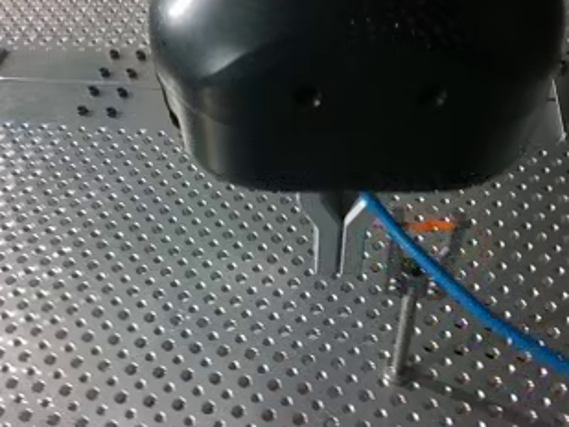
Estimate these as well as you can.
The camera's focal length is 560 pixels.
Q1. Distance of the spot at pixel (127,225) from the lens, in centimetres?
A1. 46.6 centimetres

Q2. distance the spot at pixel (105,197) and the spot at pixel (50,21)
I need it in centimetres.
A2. 30.5 centimetres

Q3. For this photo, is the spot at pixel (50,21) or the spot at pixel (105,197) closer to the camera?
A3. The spot at pixel (105,197)

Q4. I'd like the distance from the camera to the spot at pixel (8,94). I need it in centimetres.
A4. 59.0 centimetres

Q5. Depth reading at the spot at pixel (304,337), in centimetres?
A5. 38.7 centimetres

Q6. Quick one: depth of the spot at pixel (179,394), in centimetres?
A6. 37.0 centimetres

